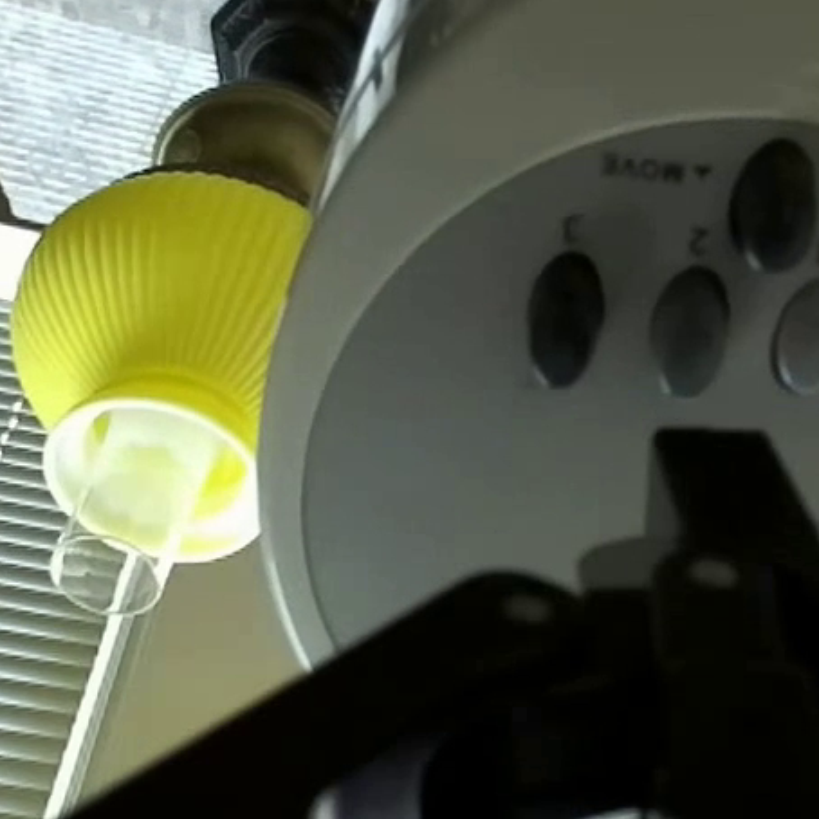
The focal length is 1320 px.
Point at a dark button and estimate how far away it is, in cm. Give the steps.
Position in the image: (570, 300)
Edges: (565, 253), (565, 386)
Apparent span = 386 - 253 = 133 px
True span ≈ 1.9 cm
Depth = focal length · true span / apparent span = 1320 · 1.9 / 133 = 18.9 cm
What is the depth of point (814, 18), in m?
0.17
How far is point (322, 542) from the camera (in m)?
0.21
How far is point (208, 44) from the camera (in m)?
0.97
